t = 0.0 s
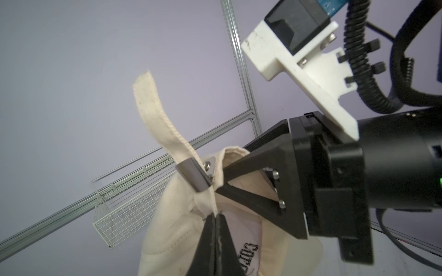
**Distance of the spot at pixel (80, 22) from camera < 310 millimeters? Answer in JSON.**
{"result": false}

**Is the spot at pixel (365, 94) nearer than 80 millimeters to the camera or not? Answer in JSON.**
{"result": false}

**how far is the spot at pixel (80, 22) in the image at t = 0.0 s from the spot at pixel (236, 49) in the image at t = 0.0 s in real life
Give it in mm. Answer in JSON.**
{"result_mm": 550}

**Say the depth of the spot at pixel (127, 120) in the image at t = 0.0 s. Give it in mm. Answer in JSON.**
{"result_mm": 505}

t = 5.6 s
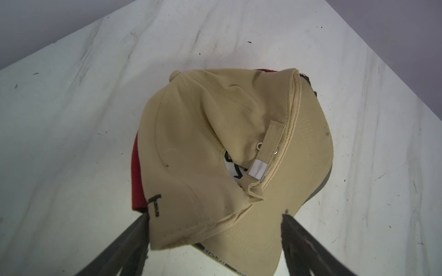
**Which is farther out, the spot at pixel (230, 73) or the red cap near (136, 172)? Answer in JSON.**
{"result": "spot at pixel (230, 73)"}

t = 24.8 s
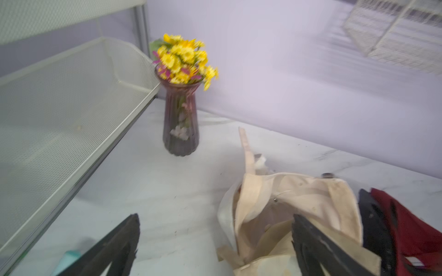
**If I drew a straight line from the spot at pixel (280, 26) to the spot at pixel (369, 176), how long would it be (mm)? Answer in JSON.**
{"result_mm": 517}

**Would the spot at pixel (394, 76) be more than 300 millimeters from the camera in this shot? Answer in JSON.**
{"result": true}

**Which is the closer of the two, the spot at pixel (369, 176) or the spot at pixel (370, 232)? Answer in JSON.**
{"result": "spot at pixel (370, 232)"}

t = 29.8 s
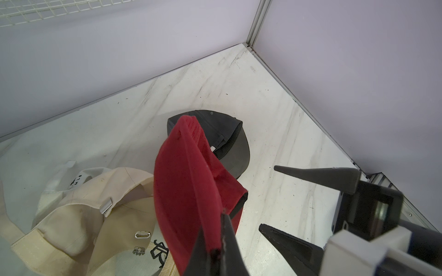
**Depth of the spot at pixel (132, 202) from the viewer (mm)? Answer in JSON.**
{"result_mm": 289}

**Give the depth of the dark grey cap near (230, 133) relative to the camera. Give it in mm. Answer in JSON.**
{"result_mm": 443}

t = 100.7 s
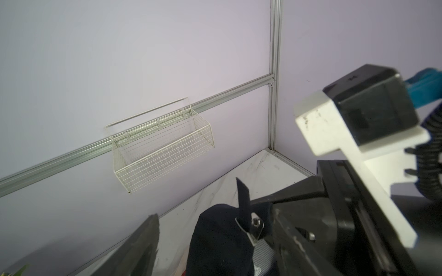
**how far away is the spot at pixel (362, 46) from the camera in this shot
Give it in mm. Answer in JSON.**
{"result_mm": 457}

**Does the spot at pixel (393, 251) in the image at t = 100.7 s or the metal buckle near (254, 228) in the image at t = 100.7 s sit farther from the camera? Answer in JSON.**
{"result": "metal buckle near (254, 228) in the image at t = 100.7 s"}

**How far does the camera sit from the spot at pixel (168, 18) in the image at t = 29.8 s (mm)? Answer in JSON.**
{"result_mm": 439}

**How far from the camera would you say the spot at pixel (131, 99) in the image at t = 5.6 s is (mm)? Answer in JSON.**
{"result_mm": 234}

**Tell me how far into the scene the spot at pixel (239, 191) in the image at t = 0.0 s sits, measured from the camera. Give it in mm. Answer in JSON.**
{"result_mm": 132}

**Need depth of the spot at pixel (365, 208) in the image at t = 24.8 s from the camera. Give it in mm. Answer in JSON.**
{"result_mm": 329}

